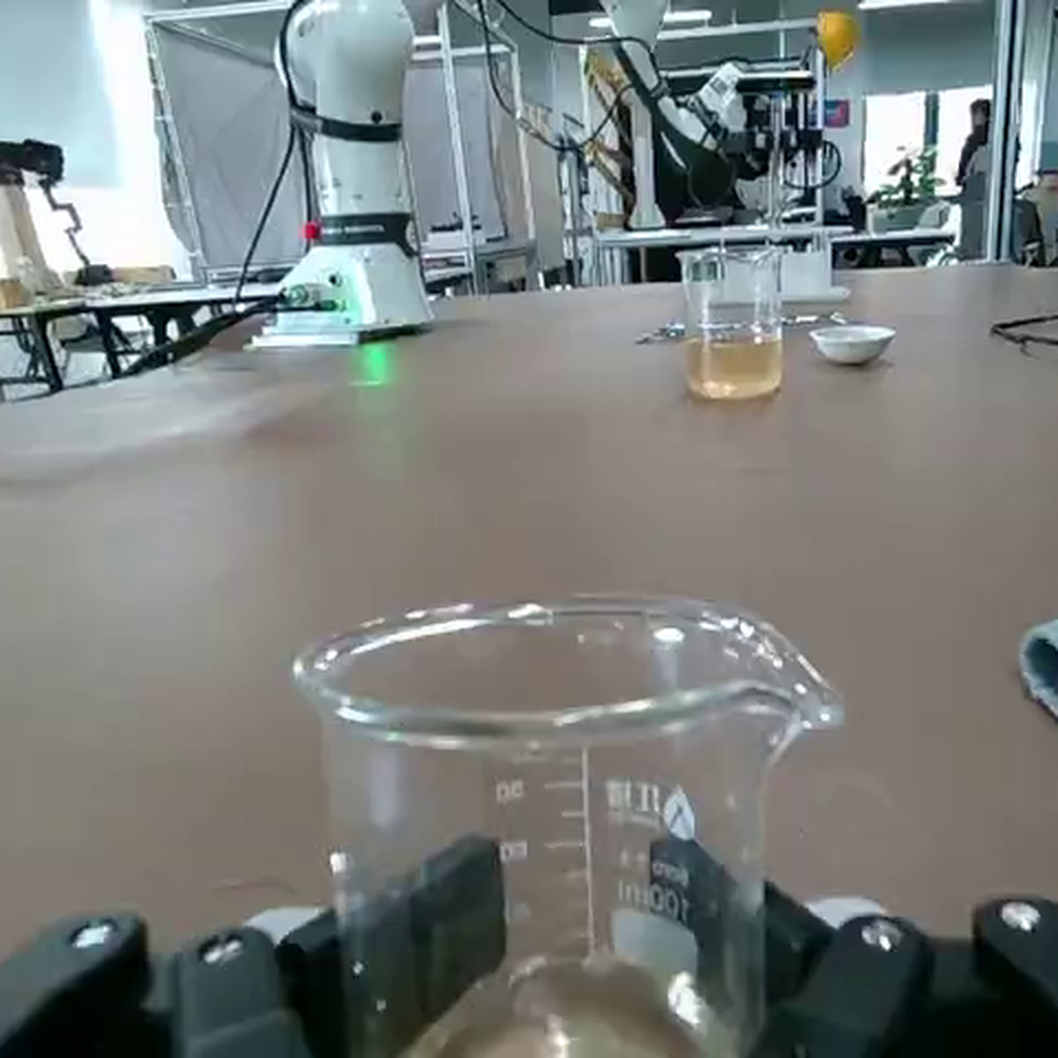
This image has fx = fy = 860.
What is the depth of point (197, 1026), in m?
0.090
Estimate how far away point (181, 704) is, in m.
0.250
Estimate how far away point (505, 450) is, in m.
0.513
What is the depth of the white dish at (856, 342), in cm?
67.8
